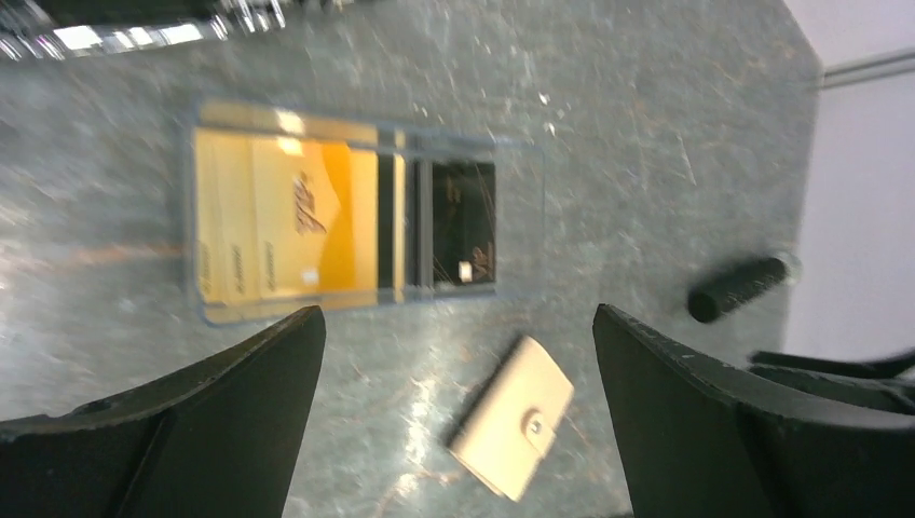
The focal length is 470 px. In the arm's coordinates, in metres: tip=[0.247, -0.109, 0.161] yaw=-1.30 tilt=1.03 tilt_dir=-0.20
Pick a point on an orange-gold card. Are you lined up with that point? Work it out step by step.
Orange-gold card: at (291, 221)
Spot straight below the gripper: (309, 291)
Gap right in the picture ≈ -0.011 m
Gap up in the picture ≈ 0.039 m
Picture right, in the arm's axes = (cos(yaw), sin(yaw)) = (cos(-1.30), sin(-1.30)) = (0.267, -0.964)
Picture up, in the arm's axes = (-sin(yaw), cos(yaw)) = (0.964, 0.267)
Move = gap right * picture right + gap up * picture up = -0.011 * (0.267, -0.964) + 0.039 * (0.964, 0.267) = (0.035, 0.021) m
New position = tip + move = (0.247, -0.109) + (0.035, 0.021) = (0.282, -0.088) m
Distance to move = sqrt(0.035^2 + 0.021^2) = 0.041 m
Lined up (within 0.02 m)? 0.041 >= 0.02, so no
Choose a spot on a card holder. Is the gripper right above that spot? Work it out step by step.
Card holder: at (511, 418)
Spot straight below the gripper: (309, 291)
Gap right in the picture ≈ 0.151 m
Gap up in the picture ≈ -0.102 m
Picture right, in the arm's axes = (cos(yaw), sin(yaw)) = (cos(-1.30), sin(-1.30)) = (0.267, -0.964)
Picture up, in the arm's axes = (-sin(yaw), cos(yaw)) = (0.964, 0.267)
Move = gap right * picture right + gap up * picture up = 0.151 * (0.267, -0.964) + (-0.102) * (0.964, 0.267) = (-0.058, -0.173) m
New position = tip + move = (0.247, -0.109) + (-0.058, -0.173) = (0.189, -0.282) m
Distance to move = sqrt((-0.058)^2 + (-0.173)^2) = 0.182 m
Lined up (within 0.02 m)? 0.182 >= 0.02, so no
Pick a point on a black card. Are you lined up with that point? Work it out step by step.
Black card: at (464, 223)
Spot straight below the gripper: (309, 291)
Gap right in the picture ≈ 0.100 m
Gap up in the picture ≈ 0.042 m
Picture right, in the arm's axes = (cos(yaw), sin(yaw)) = (cos(-1.30), sin(-1.30)) = (0.267, -0.964)
Picture up, in the arm's axes = (-sin(yaw), cos(yaw)) = (0.964, 0.267)
Move = gap right * picture right + gap up * picture up = 0.100 * (0.267, -0.964) + 0.042 * (0.964, 0.267) = (0.067, -0.085) m
New position = tip + move = (0.247, -0.109) + (0.067, -0.085) = (0.314, -0.194) m
Distance to move = sqrt(0.067^2 + (-0.085)^2) = 0.108 m
Lined up (within 0.02 m)? 0.108 >= 0.02, so no
